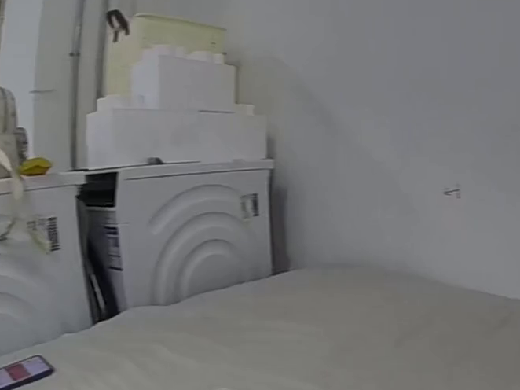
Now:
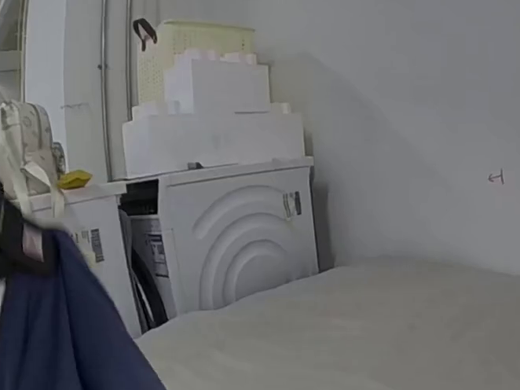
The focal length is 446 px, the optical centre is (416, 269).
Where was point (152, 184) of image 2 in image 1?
[111, 176]
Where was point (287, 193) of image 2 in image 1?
[246, 194]
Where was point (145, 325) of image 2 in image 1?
[96, 317]
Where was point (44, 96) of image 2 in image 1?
[14, 79]
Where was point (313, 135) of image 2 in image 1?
[276, 138]
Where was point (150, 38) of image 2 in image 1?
[122, 29]
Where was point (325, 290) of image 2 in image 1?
[279, 292]
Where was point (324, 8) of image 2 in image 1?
[297, 12]
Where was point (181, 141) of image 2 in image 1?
[143, 136]
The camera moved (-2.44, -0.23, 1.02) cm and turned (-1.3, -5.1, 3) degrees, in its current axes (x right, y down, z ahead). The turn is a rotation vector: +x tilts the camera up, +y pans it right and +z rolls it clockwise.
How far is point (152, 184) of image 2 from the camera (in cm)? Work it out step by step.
Same point in image 1: (111, 176)
Lens distortion: too large to triangulate
Depth by eye ≈ 95.9 cm
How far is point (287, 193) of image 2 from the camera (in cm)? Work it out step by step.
Same point in image 1: (246, 194)
Lens distortion: too large to triangulate
Depth by eye ≈ 134.3 cm
